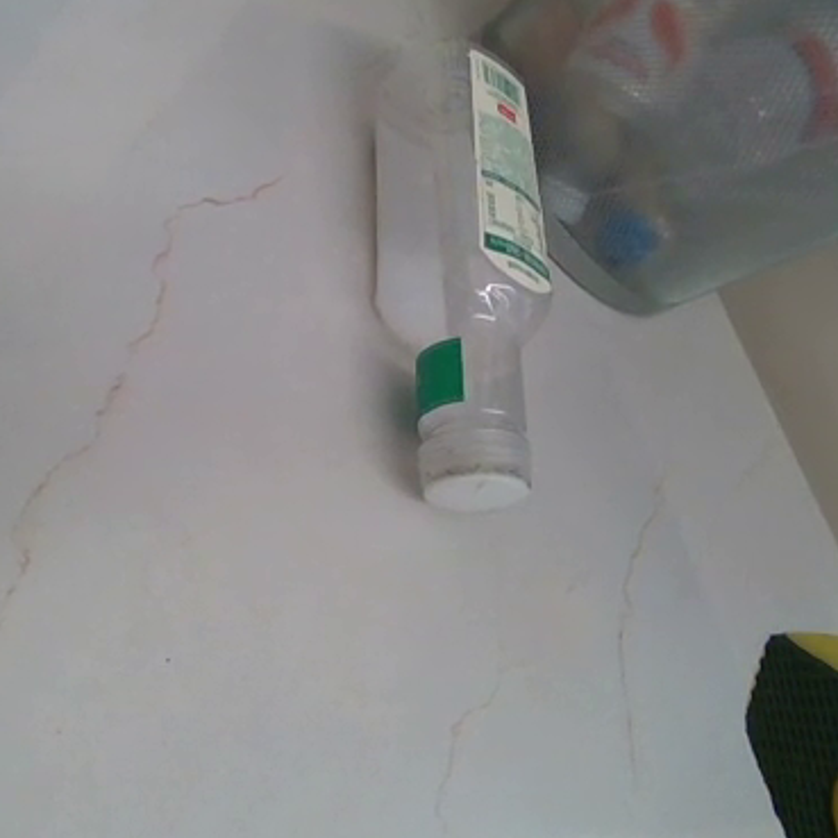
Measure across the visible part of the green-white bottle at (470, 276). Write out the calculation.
Actual span ≈ 7.3 cm
Endpoints: (375, 278), (550, 275)
Span in the image = √((550 - 375)² + (278 - 275)²) = 175 px
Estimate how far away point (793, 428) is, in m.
0.636
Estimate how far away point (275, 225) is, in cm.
36.1
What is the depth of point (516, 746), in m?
0.320
